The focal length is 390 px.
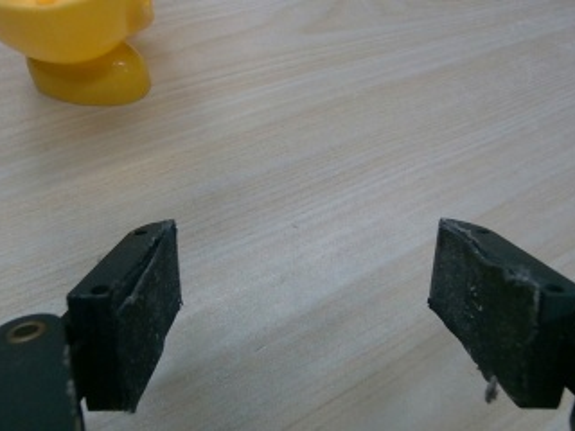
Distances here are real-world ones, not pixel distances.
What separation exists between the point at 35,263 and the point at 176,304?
2.12 inches

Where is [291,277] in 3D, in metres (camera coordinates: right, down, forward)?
(0.001, 0.021, 0.135)

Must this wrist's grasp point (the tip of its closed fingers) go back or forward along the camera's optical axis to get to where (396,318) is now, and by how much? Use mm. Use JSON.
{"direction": "forward", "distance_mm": 19}

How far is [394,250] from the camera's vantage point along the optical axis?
147 mm

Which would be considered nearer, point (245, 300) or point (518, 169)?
point (245, 300)

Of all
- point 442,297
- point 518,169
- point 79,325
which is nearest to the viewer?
point 79,325

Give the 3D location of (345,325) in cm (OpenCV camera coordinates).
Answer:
(1.9, 3.6, 12.9)

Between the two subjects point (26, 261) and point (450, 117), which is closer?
point (26, 261)

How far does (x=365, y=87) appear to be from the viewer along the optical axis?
0.648 ft

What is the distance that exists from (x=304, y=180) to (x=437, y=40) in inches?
5.53

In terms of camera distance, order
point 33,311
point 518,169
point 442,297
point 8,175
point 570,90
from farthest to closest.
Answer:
point 570,90 > point 518,169 > point 8,175 > point 33,311 > point 442,297

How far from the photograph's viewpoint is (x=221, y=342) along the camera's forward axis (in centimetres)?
12.0

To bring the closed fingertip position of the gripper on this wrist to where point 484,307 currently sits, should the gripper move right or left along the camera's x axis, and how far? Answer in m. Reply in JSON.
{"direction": "right", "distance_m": 0.033}

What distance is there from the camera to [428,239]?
0.499 feet

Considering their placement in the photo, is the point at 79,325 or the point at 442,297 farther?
the point at 442,297

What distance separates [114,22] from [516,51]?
0.225m

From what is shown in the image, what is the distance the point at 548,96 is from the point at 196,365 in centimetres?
22.5

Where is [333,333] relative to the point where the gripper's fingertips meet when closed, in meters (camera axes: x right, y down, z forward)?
(0.008, 0.031, 0.013)

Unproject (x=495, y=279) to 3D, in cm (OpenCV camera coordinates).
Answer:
(4.0, 1.2, 7.6)

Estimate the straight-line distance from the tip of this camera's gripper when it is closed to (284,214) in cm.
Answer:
3.7

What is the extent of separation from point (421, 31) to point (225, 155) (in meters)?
0.154

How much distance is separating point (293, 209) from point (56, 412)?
111mm

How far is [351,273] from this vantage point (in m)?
0.139

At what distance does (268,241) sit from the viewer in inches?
5.58

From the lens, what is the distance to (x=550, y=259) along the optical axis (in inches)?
6.10

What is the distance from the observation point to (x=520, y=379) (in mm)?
70

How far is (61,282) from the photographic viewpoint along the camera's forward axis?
0.123 m
